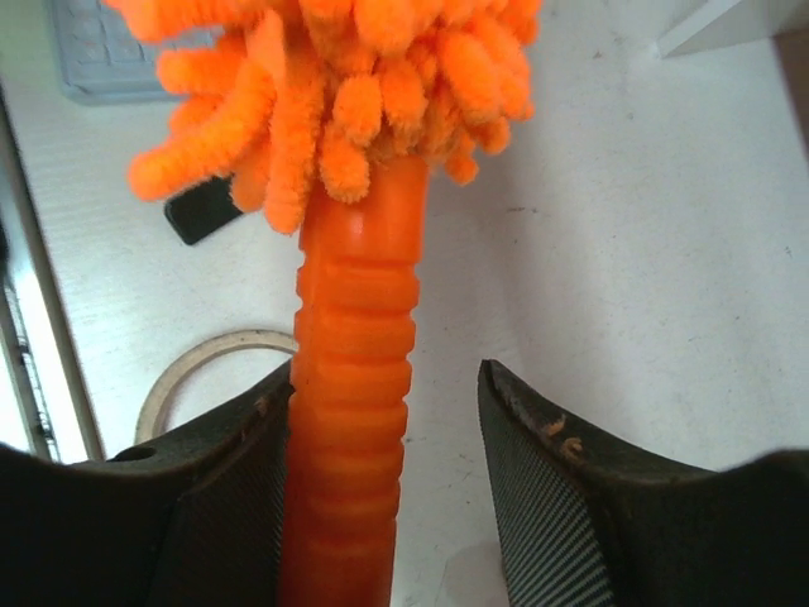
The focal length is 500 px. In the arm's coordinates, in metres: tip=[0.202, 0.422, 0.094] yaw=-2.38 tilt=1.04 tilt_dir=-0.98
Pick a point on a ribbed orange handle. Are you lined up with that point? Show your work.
Ribbed orange handle: pixel (358, 283)
Where the gripper would land if it went straight down: (347, 370)
Error right in the picture ≈ -0.022 m (as if seen from straight overhead; perspective puts the point's pixel right of the landing spot)
Error up in the picture ≈ 0.015 m
Picture right, in the arm's axes = (cos(yaw), sin(yaw)) = (cos(-2.38), sin(-2.38)) = (-0.724, -0.690)
Picture up, in the arm's axes = (-sin(yaw), cos(yaw)) = (0.690, -0.724)
Move = error right * picture right + error up * picture up = -0.022 * (-0.724, -0.690) + 0.015 * (0.690, -0.724) = (0.026, 0.004) m
New position = tip + move = (0.202, 0.422) + (0.026, 0.004) = (0.228, 0.426) m
Distance to move = sqrt(0.026^2 + 0.004^2) = 0.026 m
Lined up (within 0.02 m)? 0.026 >= 0.02, so no
